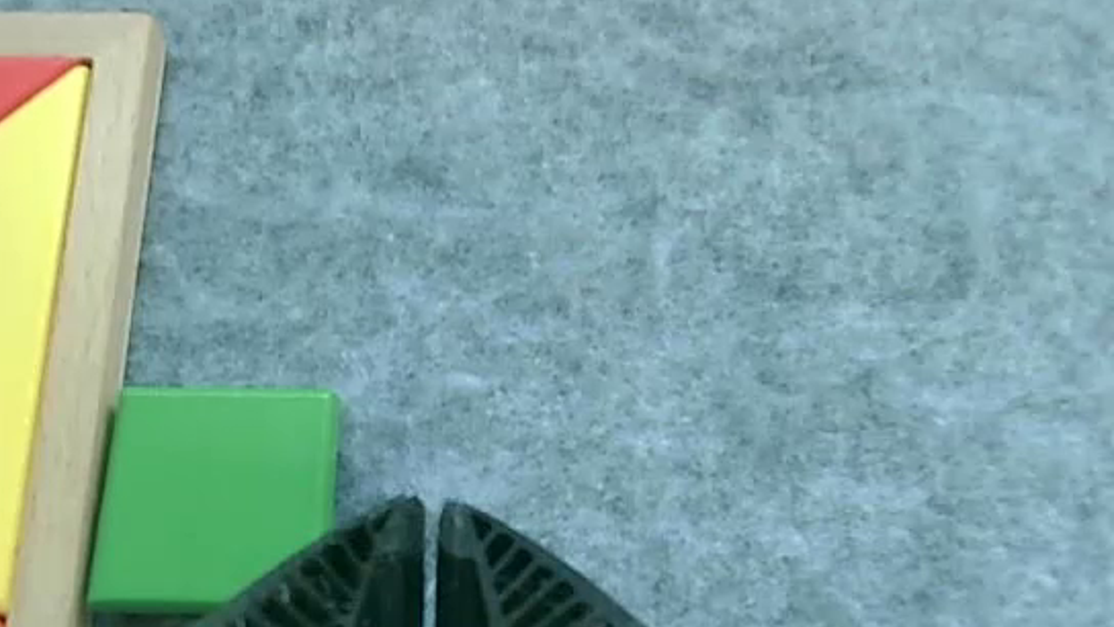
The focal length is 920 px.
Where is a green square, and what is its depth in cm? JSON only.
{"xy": [220, 482], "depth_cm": 14.5}
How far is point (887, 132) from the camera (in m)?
0.173
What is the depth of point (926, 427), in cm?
15.6
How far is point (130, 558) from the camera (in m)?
0.142
